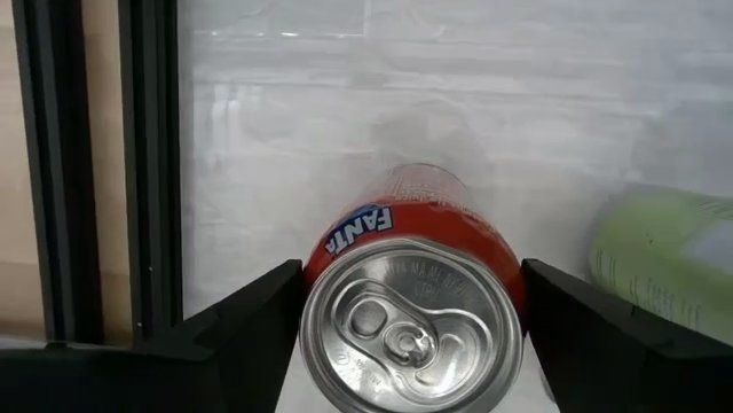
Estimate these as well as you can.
How far to the side of the end effector does the green can seen at (671, 258) lie?
Right by 11 cm.
What advance is still needed to bring the fingertips level with the green can seen at (671, 258)?
3 cm.
